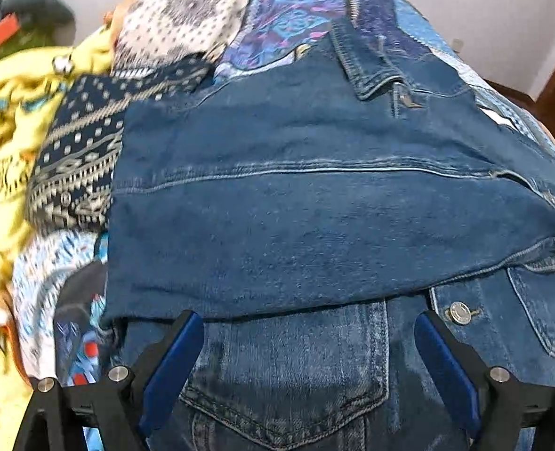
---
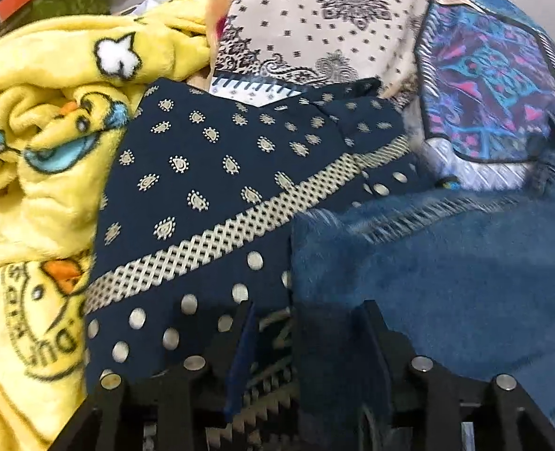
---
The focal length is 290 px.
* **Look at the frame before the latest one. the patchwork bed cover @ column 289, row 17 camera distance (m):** 0.405
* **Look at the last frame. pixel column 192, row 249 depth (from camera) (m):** 0.134
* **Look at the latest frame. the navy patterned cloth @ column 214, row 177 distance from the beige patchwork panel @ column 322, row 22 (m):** 0.207
